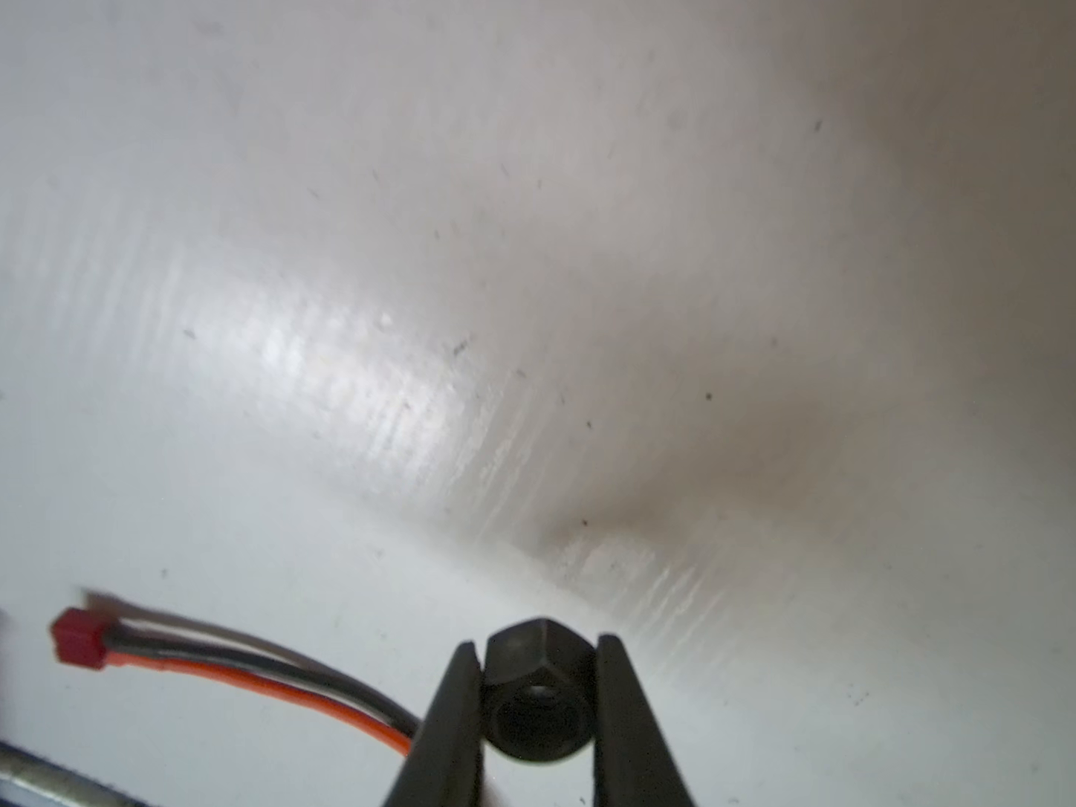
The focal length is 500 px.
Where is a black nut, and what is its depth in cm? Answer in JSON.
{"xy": [538, 675], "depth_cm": 8.2}
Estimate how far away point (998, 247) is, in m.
0.101
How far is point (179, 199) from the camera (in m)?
0.098
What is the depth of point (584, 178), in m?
0.097
